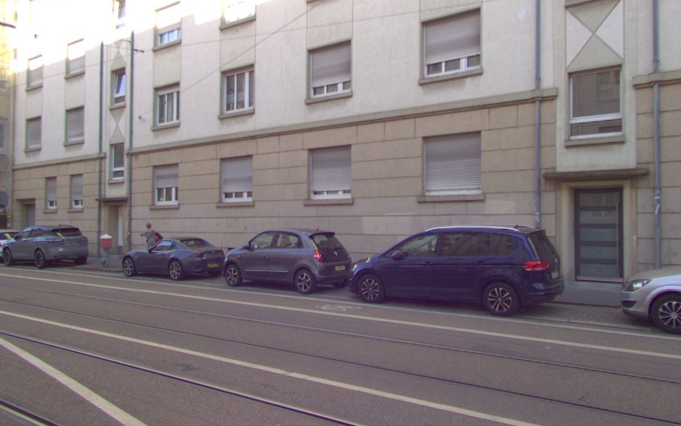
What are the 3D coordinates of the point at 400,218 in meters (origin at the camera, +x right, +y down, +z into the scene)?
(1.71, 0.14, 16.17)

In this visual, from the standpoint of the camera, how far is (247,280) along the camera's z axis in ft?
48.0

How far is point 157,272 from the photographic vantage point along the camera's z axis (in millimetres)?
16636

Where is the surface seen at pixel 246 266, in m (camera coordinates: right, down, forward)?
(-2.47, 1.36, 14.44)

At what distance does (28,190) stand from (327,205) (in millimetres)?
19976

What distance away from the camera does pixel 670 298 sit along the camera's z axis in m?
9.04

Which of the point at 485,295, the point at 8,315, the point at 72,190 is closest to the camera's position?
the point at 8,315

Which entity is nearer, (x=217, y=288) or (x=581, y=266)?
(x=581, y=266)

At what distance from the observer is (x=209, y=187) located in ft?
68.3

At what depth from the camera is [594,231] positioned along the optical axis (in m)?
13.8

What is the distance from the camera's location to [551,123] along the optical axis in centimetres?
1391

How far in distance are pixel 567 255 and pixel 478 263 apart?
13.0ft

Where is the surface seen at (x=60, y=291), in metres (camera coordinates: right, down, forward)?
(-6.76, 1.83, 13.02)

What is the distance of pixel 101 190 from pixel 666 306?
74.6 feet

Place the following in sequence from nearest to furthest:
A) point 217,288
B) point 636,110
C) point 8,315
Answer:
1. point 8,315
2. point 636,110
3. point 217,288

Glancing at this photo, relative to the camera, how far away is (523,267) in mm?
10297

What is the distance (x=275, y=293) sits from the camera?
45.7ft

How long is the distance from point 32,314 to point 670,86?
13566 mm

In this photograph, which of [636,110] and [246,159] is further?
[246,159]

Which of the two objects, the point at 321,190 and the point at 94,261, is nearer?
the point at 321,190

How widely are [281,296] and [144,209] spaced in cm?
1216

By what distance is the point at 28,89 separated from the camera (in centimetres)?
2960

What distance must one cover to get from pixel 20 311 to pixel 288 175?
1035 cm
